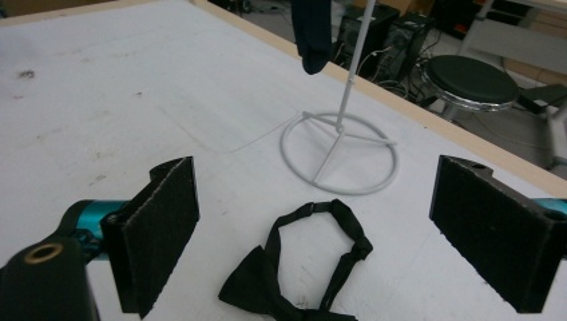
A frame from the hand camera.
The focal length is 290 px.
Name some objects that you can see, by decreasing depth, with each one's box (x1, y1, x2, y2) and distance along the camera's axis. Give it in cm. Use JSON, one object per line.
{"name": "black computer case", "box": [333, 4, 400, 78], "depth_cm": 156.1}
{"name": "black computer case", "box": [374, 13, 436, 82], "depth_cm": 154.5}
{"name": "black round stool", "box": [421, 55, 519, 120], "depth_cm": 97.8}
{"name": "white wire stand", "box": [281, 0, 399, 195], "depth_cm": 36.7}
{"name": "black bow tie", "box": [219, 199, 373, 321], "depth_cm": 21.0}

